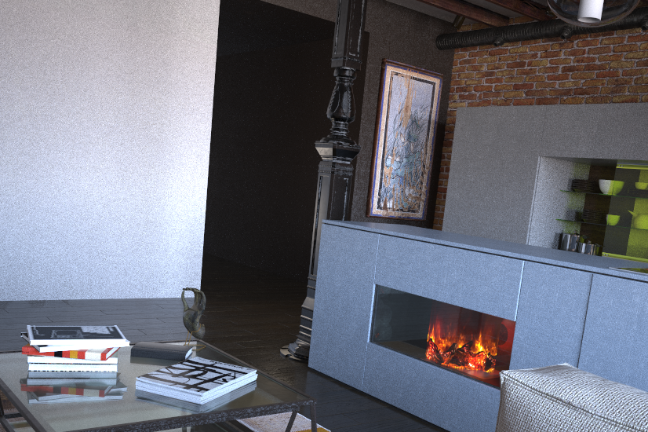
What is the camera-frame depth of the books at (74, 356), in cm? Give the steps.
Edges: (22, 353), (117, 357)
Actual size across the view ≈ 29.4 cm
Apparent size = √((117 − 22)² + (357 − 353)²) = 95 px
Focal length ≈ 700 px
Distance = focal length × actual size ÷ apparent size = 700 × 29.4 ÷ 95 = 216.6 cm
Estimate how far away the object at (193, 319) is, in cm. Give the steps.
Edges: (192, 287), (196, 338)
Actual size across the view ≈ 18.2 cm
Apparent size = √((196 − 192)² + (338 − 287)²) = 51 px
Distance = focal length × actual size ÷ apparent size = 700 × 18.2 ÷ 51 = 249.8 cm
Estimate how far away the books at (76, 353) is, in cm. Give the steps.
Edges: (21, 352), (113, 354)
Actual size across the view ≈ 28.2 cm
Apparent size = √((113 − 21)² + (354 − 352)²) = 92 px
Distance = focal length × actual size ÷ apparent size = 700 × 28.2 ÷ 92 = 214.6 cm
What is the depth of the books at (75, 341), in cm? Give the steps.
Edges: (28, 339), (128, 340)
Actual size across the view ≈ 30.9 cm
Apparent size = √((128 − 28)² + (340 − 339)²) = 100 px
Distance = focal length × actual size ÷ apparent size = 700 × 30.9 ÷ 100 = 216.3 cm
